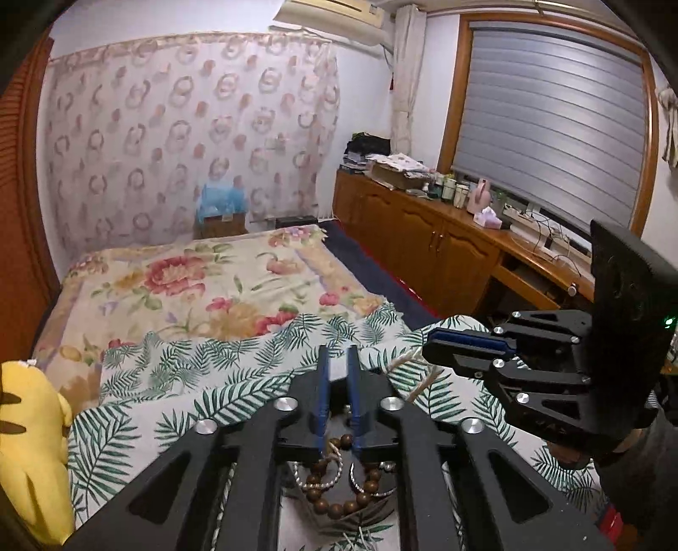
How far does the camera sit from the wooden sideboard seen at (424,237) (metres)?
roughly 1.503 metres
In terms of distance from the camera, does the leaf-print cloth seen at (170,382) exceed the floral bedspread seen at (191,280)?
no
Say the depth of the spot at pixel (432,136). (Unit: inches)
roughly 66.7 inches
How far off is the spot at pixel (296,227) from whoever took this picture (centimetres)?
roughly 139.7 centimetres
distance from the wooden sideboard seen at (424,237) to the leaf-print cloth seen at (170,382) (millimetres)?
roughly 1464 millimetres
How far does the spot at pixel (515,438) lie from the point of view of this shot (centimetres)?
roughly 24.9 centimetres
